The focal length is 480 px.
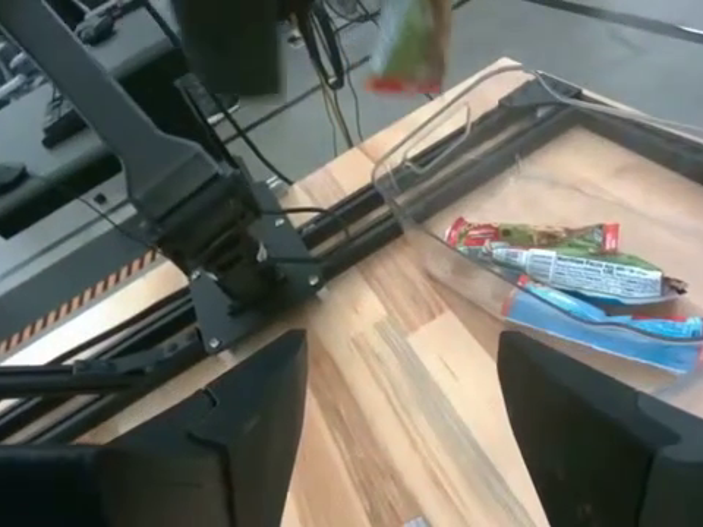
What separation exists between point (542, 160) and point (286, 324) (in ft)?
0.97

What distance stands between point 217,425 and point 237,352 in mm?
395

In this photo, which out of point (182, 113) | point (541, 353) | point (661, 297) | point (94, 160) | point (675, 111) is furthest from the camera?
point (675, 111)

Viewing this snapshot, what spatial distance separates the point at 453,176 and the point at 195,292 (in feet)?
0.94

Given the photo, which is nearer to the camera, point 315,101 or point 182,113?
point 182,113

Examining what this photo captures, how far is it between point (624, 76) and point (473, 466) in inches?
75.83

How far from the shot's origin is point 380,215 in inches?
18.79

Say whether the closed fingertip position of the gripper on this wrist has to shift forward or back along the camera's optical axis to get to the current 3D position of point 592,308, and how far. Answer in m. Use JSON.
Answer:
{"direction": "forward", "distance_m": 0.209}

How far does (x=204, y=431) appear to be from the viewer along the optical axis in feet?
0.20

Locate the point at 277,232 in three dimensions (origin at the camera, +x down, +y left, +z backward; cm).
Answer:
(-3.2, 7.5, -48.6)

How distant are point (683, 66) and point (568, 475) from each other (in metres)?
2.12

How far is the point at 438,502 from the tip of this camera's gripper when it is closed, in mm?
236

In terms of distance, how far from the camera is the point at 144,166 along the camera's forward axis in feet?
1.13

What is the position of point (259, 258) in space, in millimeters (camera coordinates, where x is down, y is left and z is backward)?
(-4, 82, -429)

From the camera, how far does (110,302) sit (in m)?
0.58

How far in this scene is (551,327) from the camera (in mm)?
325

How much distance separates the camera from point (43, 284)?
7.780 ft

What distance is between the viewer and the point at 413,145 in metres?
0.53

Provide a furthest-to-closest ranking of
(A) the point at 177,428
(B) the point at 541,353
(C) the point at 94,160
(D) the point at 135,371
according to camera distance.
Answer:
(C) the point at 94,160
(D) the point at 135,371
(B) the point at 541,353
(A) the point at 177,428

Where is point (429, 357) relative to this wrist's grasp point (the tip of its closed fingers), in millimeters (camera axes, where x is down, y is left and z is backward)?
(55, -49, -261)

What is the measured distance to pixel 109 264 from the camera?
2276 millimetres

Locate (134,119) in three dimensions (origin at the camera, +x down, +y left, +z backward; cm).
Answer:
(-10.5, 15.8, -34.7)

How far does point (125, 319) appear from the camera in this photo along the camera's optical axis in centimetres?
52.9

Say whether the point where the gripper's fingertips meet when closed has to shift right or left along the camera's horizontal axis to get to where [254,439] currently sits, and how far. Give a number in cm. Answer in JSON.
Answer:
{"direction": "left", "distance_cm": 2.6}

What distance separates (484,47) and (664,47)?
78.6 cm

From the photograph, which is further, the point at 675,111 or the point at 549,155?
the point at 675,111

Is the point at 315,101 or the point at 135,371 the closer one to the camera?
the point at 135,371
